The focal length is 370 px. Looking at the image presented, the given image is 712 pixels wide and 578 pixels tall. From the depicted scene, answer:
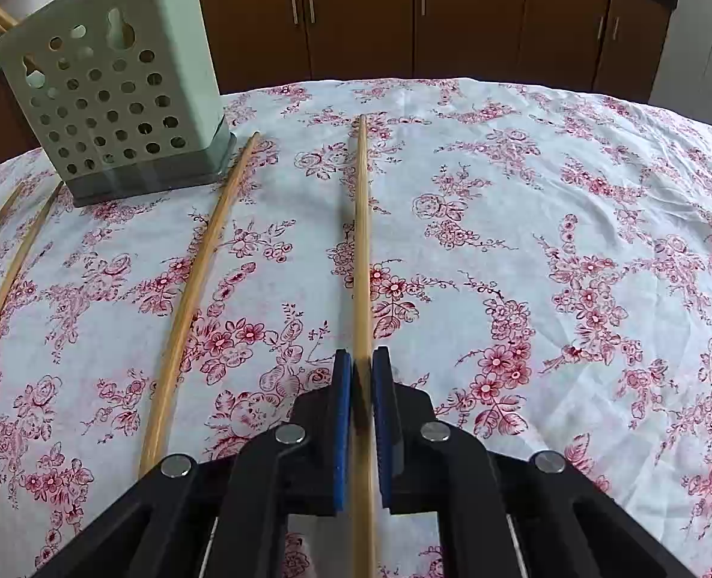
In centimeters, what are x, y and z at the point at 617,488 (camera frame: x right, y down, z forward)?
(9.1, 7.2, 9.2)

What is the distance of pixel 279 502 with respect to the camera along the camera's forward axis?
0.209 ft

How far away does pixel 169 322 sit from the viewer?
14.7 centimetres

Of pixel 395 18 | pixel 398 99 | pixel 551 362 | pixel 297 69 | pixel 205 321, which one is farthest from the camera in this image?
pixel 297 69

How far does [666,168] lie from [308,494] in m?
0.328

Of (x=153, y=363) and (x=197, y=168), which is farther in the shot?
(x=197, y=168)

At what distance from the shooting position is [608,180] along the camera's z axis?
0.199 metres

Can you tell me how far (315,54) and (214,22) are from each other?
15.36 inches

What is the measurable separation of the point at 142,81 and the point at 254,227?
0.104 m

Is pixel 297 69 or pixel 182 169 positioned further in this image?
pixel 297 69

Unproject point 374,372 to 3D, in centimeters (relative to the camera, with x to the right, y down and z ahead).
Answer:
(0.5, 2.5, 10.8)

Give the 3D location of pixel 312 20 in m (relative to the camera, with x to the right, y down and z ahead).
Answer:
(-0.152, -0.908, 1.013)

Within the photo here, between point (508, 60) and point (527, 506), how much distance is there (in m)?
1.485

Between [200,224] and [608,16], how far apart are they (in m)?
1.619

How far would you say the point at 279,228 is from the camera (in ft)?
0.590

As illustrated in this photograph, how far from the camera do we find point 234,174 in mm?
201

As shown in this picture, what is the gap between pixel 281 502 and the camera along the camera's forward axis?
6.5 cm

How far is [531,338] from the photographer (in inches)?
5.29

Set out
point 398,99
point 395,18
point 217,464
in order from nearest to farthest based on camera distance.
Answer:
point 217,464, point 398,99, point 395,18

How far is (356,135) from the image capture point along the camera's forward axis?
9.12 inches

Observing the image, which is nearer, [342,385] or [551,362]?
[342,385]

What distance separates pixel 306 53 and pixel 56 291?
4.144ft

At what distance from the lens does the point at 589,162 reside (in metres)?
0.211
